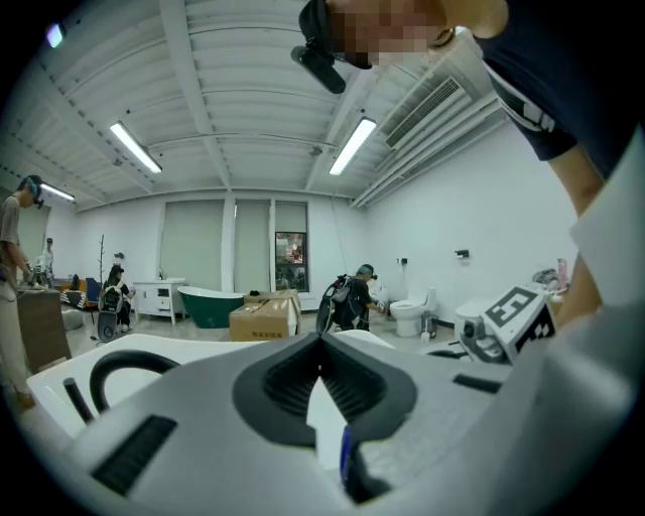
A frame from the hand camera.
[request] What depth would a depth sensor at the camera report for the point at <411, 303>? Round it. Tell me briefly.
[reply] 7 feet or so.
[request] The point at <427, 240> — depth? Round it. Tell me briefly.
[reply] Looks like 7 feet.
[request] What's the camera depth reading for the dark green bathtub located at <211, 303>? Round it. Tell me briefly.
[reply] Depth: 7 feet.
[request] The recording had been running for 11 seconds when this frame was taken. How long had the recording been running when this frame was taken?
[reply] It had been running for 11 seconds.
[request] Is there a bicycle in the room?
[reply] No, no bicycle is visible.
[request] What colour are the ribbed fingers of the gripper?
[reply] The ribbed fingers are black.
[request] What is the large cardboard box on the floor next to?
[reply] A dark green bathtub.
